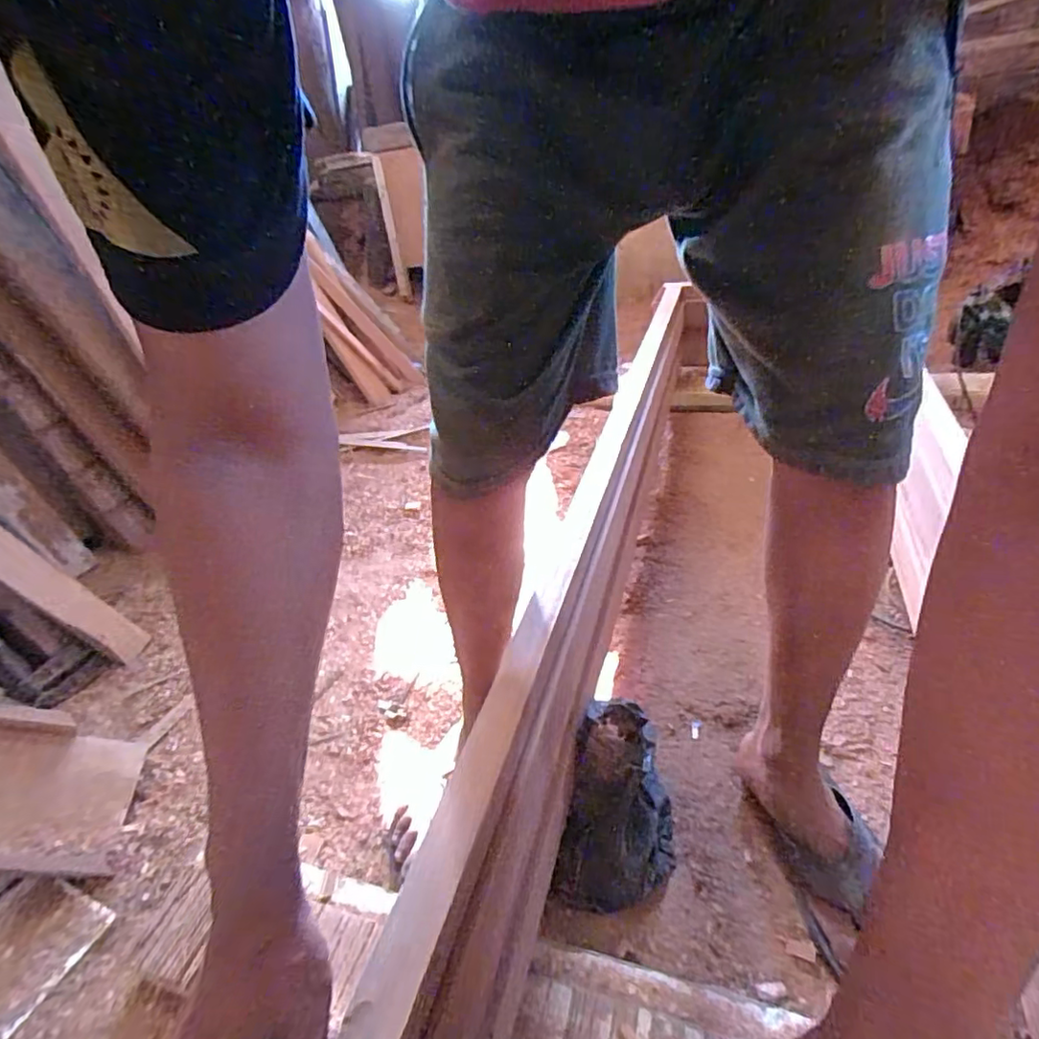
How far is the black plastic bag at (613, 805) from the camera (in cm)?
63.9
